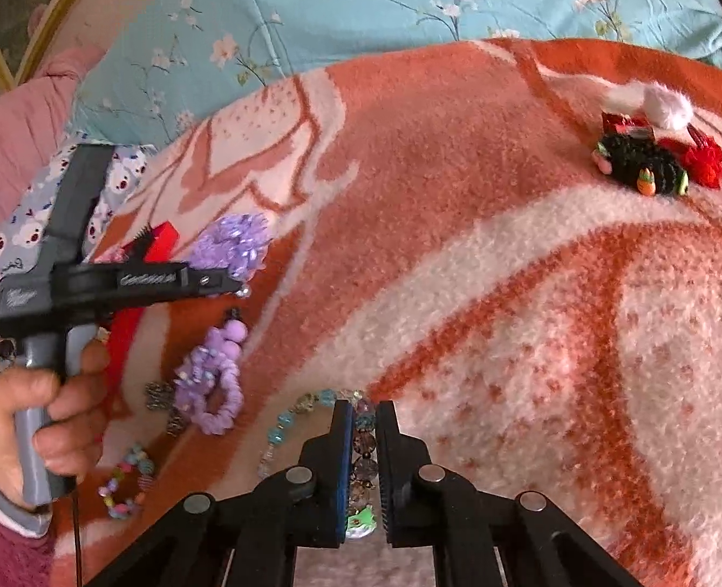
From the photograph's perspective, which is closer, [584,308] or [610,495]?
[610,495]

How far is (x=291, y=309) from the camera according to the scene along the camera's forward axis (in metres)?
0.22

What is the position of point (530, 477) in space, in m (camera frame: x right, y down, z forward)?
(0.058, 0.060, 0.089)

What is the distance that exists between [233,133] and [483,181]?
441 millimetres

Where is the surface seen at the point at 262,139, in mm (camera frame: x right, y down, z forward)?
(-144, -230, 441)

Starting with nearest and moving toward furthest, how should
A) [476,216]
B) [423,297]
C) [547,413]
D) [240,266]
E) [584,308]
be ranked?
[547,413], [584,308], [423,297], [476,216], [240,266]

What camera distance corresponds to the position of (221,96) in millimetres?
495

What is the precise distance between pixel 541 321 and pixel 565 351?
0.061 feet

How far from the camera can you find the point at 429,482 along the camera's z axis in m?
0.07

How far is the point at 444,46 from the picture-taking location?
34.9 centimetres

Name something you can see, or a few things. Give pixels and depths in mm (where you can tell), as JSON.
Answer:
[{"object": "silver clip", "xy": [159, 397], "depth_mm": 229}, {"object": "pastel bead bracelet", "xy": [127, 483]}, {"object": "glass bead bracelet", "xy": [294, 416]}, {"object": "green charm", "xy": [362, 521]}, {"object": "purple scrunchie", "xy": [232, 243], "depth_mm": 242}]

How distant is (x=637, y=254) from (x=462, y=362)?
4.43 inches

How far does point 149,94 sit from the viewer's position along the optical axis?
0.49 meters

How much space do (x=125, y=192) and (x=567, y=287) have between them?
2.658 feet

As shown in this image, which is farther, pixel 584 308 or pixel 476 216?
pixel 476 216

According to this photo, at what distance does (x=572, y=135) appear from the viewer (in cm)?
20.3

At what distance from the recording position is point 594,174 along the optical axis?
171 mm

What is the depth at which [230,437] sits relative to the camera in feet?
0.51
